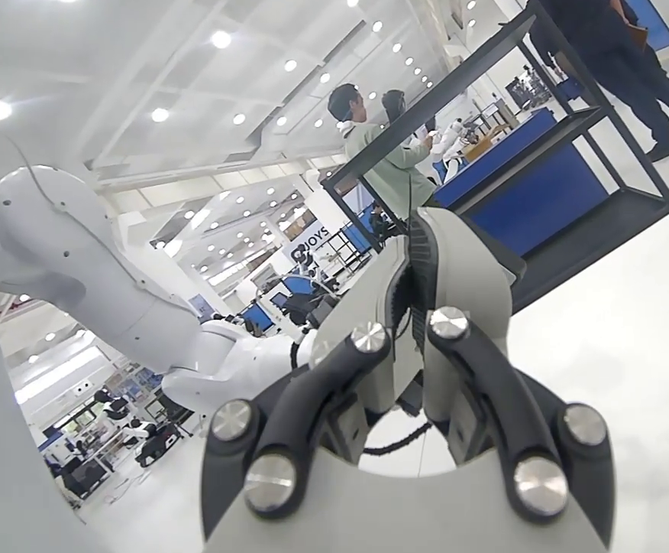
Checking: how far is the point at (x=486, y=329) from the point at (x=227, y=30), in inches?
209.7 inches
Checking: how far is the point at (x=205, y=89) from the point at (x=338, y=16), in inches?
87.6 inches
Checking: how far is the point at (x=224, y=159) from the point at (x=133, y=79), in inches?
83.5 inches
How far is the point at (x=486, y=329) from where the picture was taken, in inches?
3.7 inches
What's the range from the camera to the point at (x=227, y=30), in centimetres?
431.0 centimetres
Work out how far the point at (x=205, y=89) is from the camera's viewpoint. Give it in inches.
193.7 inches
